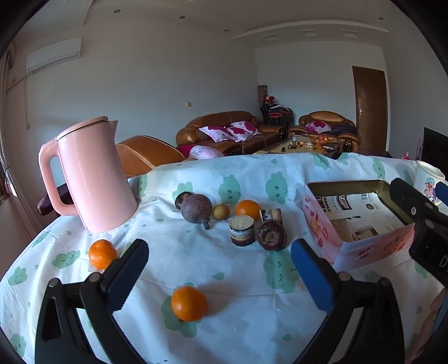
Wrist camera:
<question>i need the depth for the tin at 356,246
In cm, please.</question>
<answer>About 13.2 cm</answer>
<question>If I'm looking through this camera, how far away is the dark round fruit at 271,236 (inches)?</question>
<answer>About 8.1 in</answer>
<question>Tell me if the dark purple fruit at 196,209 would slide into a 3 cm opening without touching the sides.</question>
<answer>No</answer>
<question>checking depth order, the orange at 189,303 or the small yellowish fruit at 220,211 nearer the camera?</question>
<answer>The orange</answer>
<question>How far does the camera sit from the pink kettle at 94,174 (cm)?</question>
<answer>About 25.3 cm</answer>
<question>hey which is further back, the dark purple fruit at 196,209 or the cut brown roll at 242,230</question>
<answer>The dark purple fruit</answer>
